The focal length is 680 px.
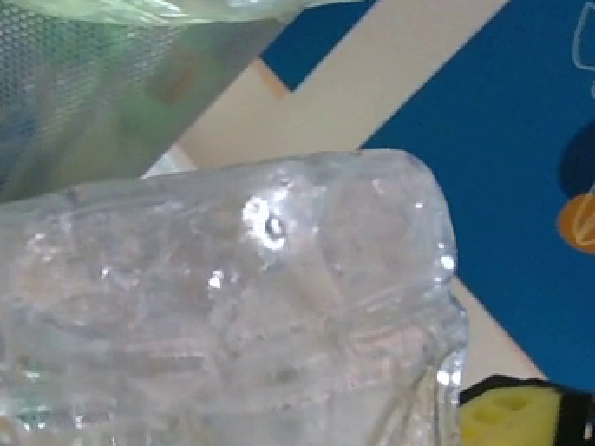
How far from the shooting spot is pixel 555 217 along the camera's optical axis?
0.72m

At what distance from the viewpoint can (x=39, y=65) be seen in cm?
28.2

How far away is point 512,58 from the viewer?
0.75m

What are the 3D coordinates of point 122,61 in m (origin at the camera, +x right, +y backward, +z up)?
(-0.077, -0.296, 0.070)

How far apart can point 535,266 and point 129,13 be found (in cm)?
55.6

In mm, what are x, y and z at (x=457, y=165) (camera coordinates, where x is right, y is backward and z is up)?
(167, -760, 59)

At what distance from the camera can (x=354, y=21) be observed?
0.82 meters

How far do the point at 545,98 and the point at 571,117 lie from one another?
3.2 centimetres

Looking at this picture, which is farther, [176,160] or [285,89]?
[285,89]

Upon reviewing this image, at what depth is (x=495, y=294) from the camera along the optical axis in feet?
2.40

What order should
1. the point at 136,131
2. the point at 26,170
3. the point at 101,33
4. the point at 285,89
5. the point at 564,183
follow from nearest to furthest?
the point at 101,33 → the point at 26,170 → the point at 136,131 → the point at 564,183 → the point at 285,89

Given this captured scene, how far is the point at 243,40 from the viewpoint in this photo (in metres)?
0.34

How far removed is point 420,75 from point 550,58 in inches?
5.09

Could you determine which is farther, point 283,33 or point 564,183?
point 283,33

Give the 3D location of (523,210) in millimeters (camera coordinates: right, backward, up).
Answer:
(226, -729, 11)

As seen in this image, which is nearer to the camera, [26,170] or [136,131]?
[26,170]

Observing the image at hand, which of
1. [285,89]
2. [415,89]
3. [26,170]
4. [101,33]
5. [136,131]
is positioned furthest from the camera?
[285,89]

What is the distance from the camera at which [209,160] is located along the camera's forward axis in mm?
886

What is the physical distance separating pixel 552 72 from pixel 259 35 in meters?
0.48

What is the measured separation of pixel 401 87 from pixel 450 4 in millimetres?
99

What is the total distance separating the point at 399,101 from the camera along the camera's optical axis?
0.79m

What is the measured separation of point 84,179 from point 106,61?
0.240ft

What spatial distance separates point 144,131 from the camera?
1.131ft
